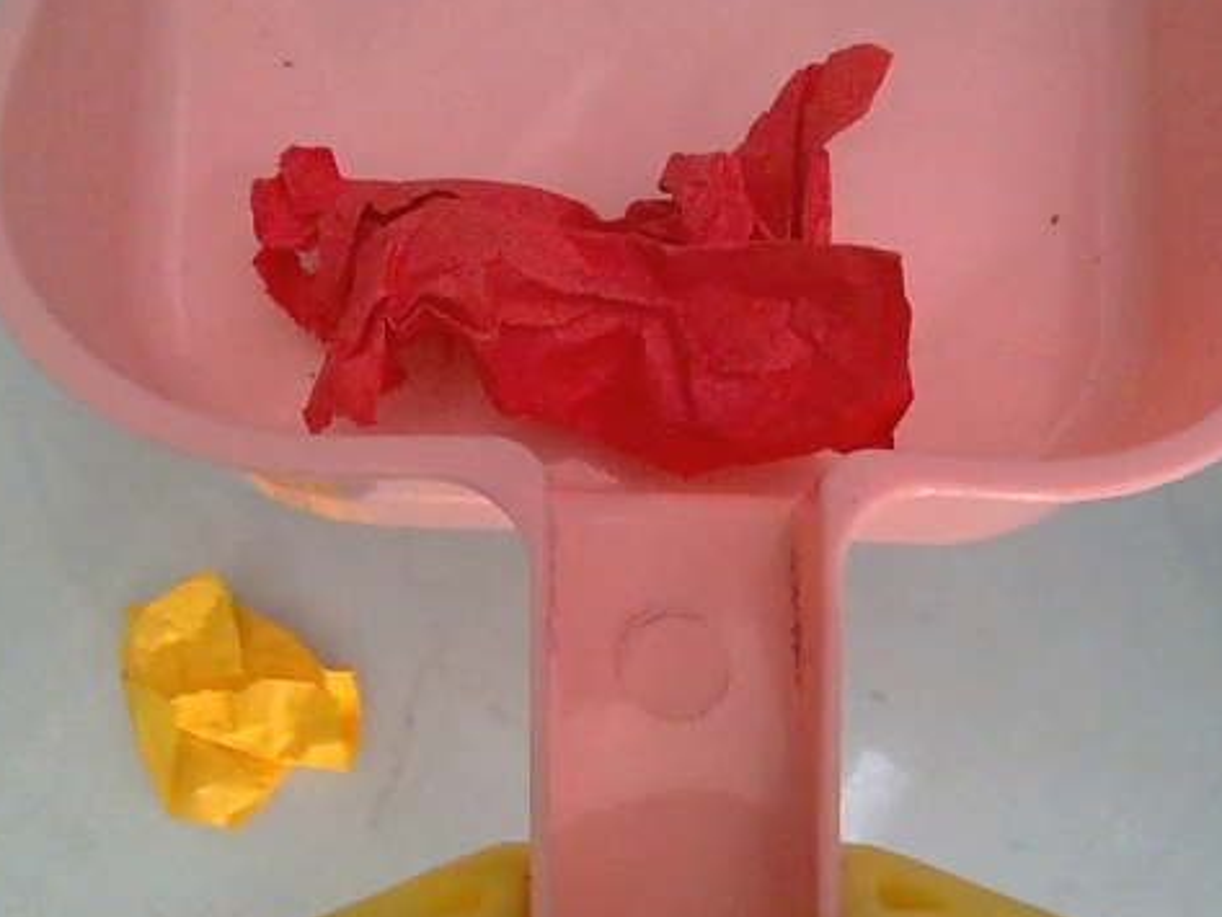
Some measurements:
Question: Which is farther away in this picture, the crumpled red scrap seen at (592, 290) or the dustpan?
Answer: The dustpan is further.

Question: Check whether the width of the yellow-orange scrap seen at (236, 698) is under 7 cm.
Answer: Yes

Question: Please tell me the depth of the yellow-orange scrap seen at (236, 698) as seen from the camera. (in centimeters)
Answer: About 20.7 cm from the camera.

